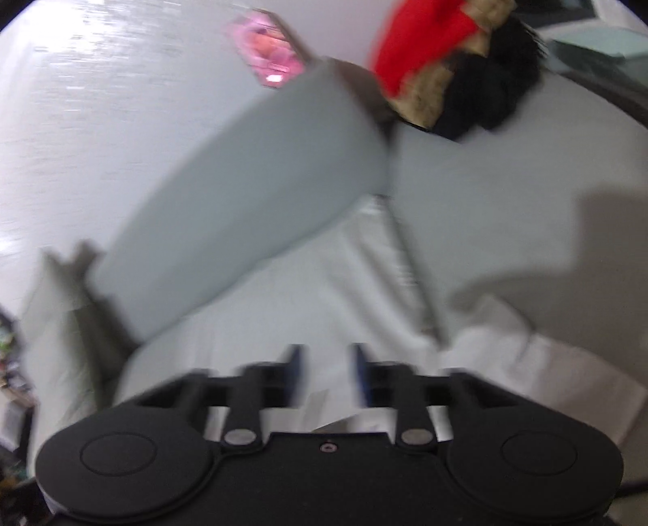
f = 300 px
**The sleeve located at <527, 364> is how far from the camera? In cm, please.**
~17.1cm

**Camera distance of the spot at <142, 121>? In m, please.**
~0.505m

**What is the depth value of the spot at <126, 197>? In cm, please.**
~62.5cm

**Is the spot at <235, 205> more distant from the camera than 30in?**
no

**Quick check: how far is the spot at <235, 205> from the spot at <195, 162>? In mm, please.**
~113mm

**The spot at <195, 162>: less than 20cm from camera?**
no

